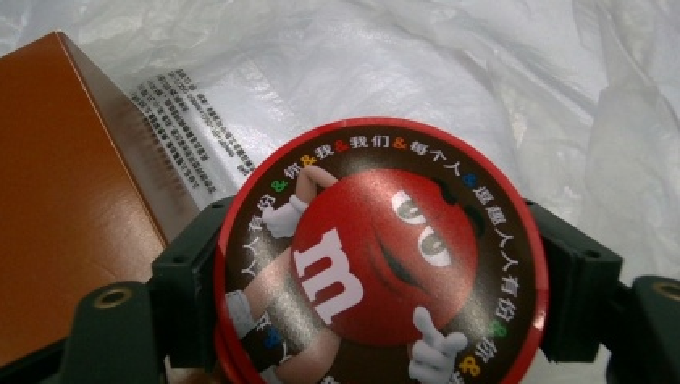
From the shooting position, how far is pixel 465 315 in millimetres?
53

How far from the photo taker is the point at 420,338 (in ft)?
0.171

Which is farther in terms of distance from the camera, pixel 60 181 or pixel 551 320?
pixel 60 181

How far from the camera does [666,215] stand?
0.145m

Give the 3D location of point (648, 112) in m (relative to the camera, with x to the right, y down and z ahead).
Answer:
(0.146, -0.038, 0.165)

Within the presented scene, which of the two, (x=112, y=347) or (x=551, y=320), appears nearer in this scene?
(x=112, y=347)

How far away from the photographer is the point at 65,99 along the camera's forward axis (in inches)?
4.31

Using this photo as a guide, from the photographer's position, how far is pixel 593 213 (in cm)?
14.7

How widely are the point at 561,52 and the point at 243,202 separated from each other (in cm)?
19.1

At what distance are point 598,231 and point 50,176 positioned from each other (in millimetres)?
194

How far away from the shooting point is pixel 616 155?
156 millimetres

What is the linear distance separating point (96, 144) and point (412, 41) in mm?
148

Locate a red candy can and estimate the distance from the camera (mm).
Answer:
(385, 281), 55 mm

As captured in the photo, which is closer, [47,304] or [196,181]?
[47,304]

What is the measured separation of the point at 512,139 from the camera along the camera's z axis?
16.3 cm

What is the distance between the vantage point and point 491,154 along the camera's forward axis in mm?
159

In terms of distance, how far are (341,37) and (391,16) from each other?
2.8cm

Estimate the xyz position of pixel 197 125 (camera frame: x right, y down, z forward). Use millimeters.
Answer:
(-68, -32, 167)
